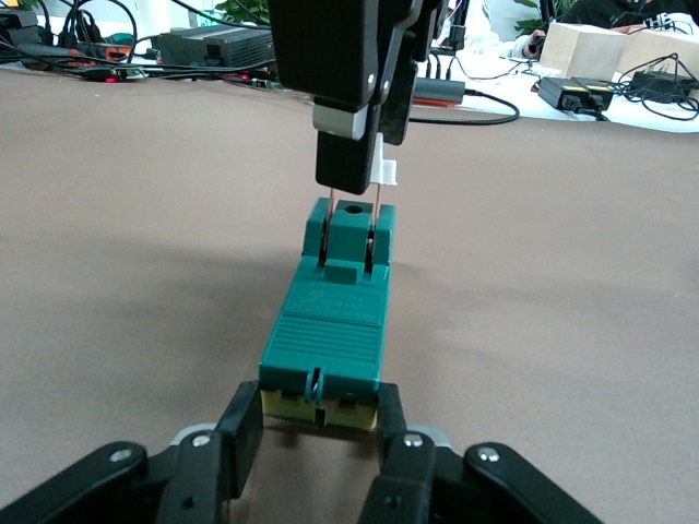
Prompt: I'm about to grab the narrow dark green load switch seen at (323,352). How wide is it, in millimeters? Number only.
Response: 41

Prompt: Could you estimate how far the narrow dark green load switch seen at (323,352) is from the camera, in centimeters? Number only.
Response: 15.3

